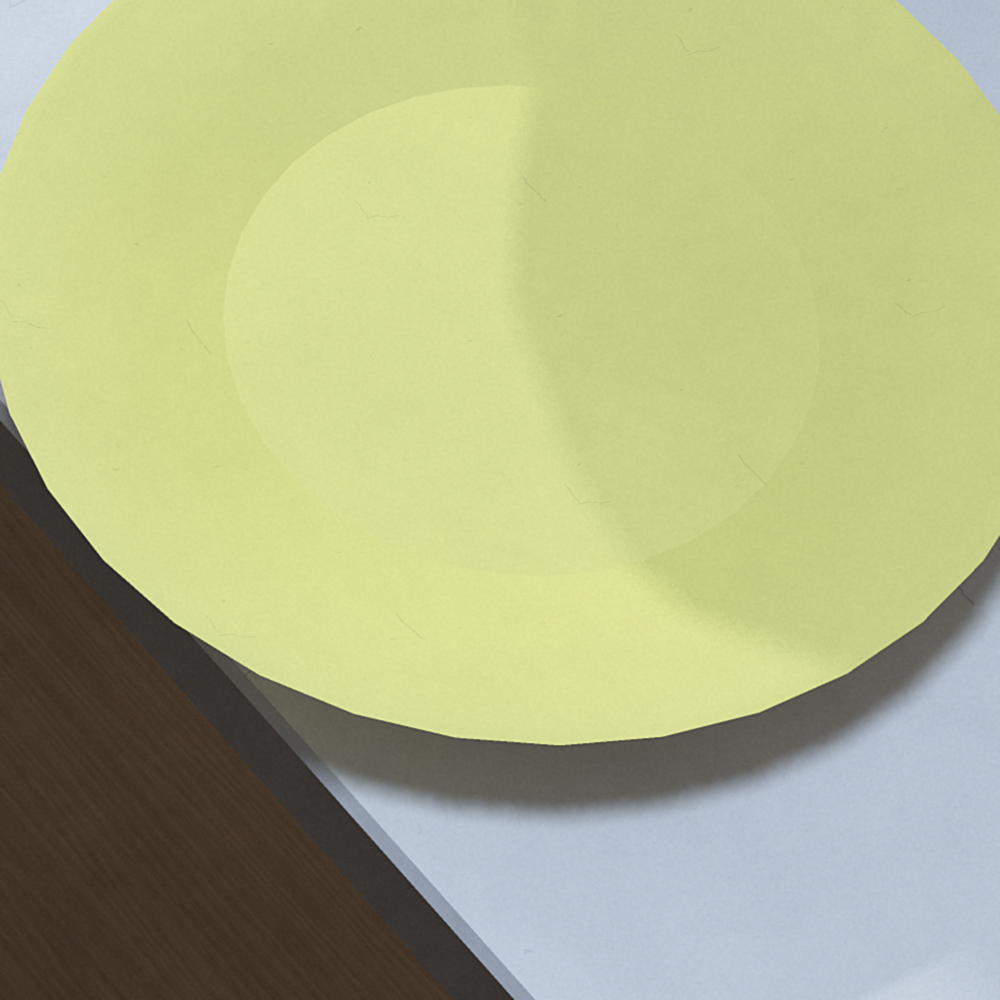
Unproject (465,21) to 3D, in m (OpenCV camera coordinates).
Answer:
(-0.007, -0.094, 0.569)

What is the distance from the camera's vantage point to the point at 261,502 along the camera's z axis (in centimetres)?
50.9

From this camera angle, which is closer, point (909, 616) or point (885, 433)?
point (909, 616)

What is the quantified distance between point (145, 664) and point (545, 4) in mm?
806

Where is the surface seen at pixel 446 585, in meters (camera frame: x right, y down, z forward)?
(-0.009, 0.015, 0.504)

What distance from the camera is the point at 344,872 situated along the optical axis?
0.510m

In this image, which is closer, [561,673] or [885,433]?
[561,673]

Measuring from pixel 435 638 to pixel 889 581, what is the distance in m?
0.079

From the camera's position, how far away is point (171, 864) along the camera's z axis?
4.220 feet

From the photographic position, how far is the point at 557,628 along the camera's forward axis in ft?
1.633

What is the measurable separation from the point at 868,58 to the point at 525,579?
0.131 meters

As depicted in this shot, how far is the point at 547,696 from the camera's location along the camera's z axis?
18.94 inches

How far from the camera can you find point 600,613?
0.501 metres

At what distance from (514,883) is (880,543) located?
3.48 inches

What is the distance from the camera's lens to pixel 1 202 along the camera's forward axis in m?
0.521

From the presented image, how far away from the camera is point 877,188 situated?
552 mm
